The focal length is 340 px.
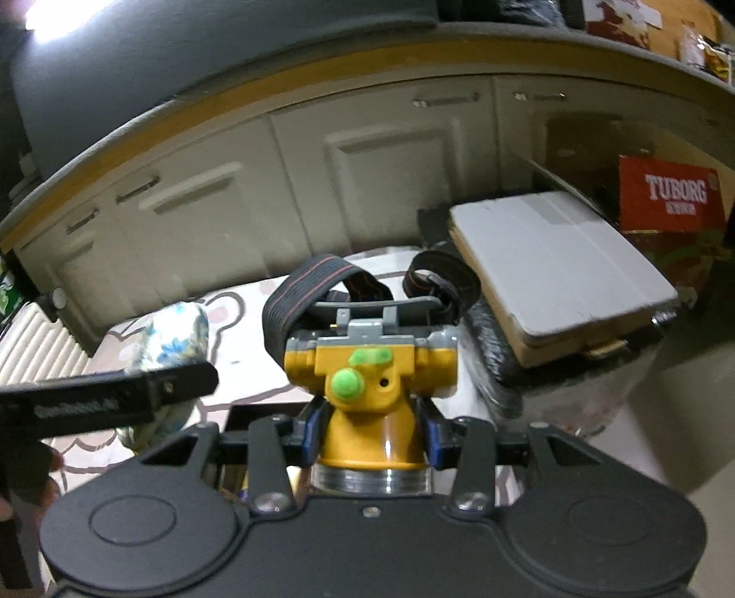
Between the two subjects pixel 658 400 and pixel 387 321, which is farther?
pixel 658 400

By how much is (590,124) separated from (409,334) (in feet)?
2.006

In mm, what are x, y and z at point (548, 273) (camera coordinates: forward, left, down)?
(302, -169, -45)

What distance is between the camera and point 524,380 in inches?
11.18

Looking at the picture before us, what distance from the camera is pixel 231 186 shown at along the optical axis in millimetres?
497

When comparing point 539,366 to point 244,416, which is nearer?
point 539,366

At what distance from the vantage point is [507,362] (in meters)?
0.296

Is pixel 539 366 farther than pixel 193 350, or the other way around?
pixel 539 366

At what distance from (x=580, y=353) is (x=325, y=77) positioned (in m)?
0.458

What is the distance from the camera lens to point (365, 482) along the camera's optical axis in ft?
0.322

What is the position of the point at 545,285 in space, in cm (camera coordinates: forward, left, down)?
(29.1, -16.0, -3.1)

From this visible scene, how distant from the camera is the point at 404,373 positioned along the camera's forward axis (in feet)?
0.362

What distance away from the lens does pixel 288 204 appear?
533mm

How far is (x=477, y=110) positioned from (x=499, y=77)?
0.070m

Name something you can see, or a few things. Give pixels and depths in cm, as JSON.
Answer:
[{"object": "yellow headlamp", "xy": [370, 377], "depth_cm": 11.0}]

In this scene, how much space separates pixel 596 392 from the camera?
31.1 cm

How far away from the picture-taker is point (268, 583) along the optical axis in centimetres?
3.6
